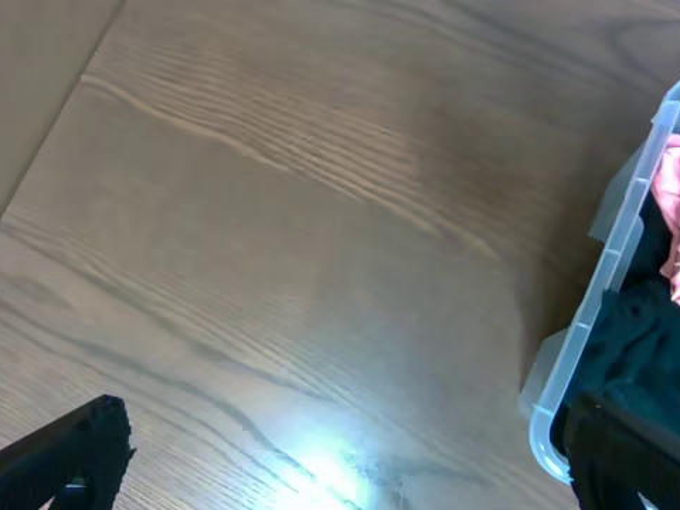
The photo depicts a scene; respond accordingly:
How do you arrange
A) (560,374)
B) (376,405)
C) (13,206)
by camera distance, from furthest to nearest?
(13,206) → (376,405) → (560,374)

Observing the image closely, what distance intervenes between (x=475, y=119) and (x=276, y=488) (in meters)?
0.398

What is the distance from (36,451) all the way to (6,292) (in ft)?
1.740

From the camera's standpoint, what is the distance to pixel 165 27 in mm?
530

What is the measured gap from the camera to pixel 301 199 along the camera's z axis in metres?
0.466

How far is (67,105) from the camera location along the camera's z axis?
53.0cm

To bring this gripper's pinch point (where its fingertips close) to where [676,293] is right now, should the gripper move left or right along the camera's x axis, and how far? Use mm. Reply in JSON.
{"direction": "right", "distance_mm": 212}

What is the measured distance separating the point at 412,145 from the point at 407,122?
0.083 feet

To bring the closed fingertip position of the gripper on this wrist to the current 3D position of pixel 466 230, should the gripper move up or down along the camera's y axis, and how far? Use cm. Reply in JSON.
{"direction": "up", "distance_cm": 5.7}

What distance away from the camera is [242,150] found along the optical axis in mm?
485

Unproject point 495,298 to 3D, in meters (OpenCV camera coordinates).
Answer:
(0.142, 0.039, 0.421)

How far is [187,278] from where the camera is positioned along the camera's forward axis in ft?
1.537

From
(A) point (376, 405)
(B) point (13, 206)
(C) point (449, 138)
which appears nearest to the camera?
(A) point (376, 405)

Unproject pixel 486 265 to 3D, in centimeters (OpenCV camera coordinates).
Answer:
(13.6, 1.0, 42.8)

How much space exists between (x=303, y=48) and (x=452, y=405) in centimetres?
39.4

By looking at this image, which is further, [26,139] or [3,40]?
[26,139]

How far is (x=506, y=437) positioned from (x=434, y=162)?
0.261 m

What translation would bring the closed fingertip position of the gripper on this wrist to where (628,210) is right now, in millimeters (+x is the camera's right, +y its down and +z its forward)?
(191, -63, 206)

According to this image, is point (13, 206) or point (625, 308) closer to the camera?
point (625, 308)

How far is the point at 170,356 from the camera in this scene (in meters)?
0.456

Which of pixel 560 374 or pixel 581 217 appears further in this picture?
pixel 581 217

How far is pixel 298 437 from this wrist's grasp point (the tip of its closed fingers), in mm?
357

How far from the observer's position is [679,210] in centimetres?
30.7

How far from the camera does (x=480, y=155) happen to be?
0.447m

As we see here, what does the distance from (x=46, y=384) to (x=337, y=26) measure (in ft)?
1.602

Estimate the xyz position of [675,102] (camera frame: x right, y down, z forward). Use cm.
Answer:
(22.6, -10.3, 30.9)

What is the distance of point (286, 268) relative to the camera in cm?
45.5
